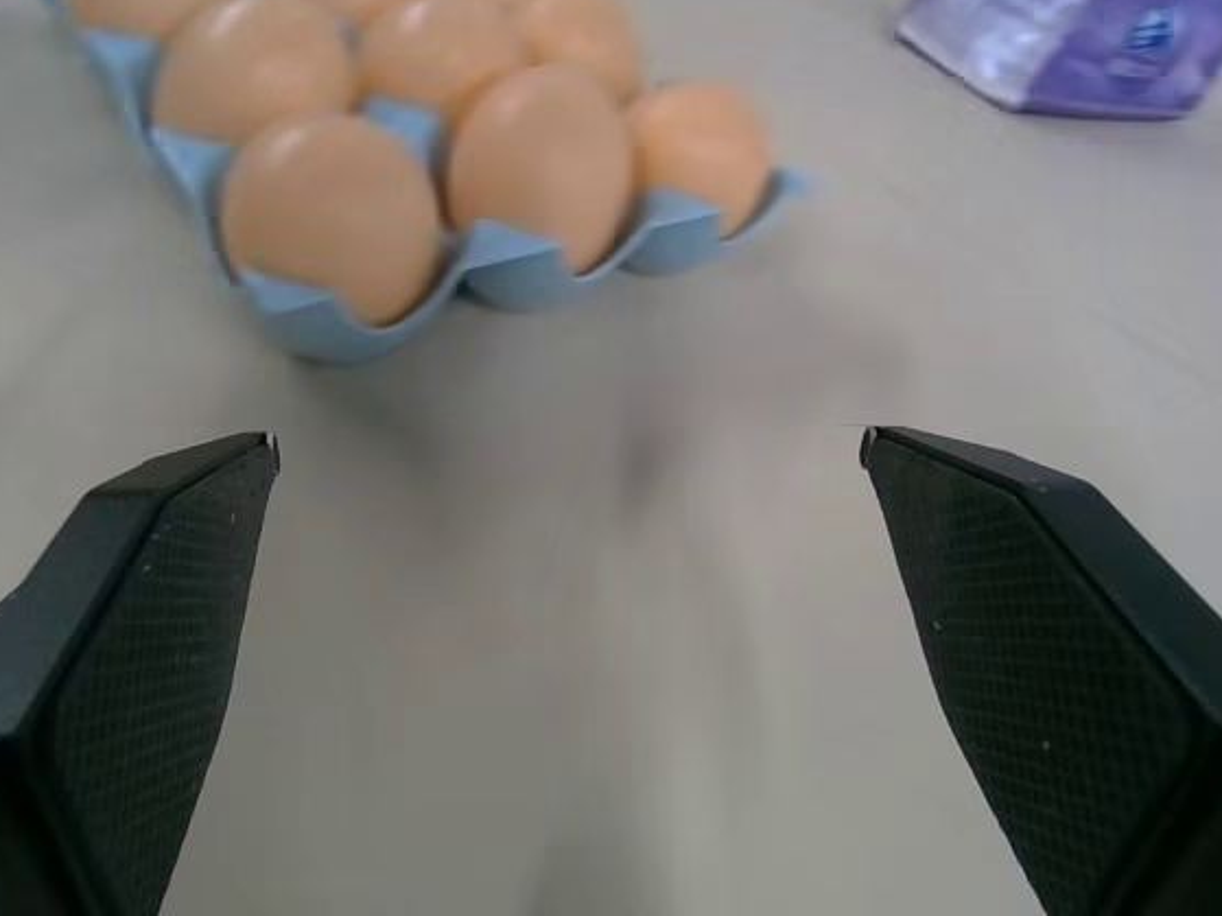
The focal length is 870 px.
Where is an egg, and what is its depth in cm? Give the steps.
Position in the image: (261, 57)
Edge pixels: (153, 96), (340, 37)
Apparent size = sqrt((340 - 153)**2 + (96 - 37)**2) = 196 px
Real size ~ 4.3 cm
Distance = focal length * real size / apparent size = 870 * 4.3 / 196 = 19.1 cm
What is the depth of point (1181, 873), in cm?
5.8
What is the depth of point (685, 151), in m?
0.197
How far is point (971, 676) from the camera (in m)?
0.080
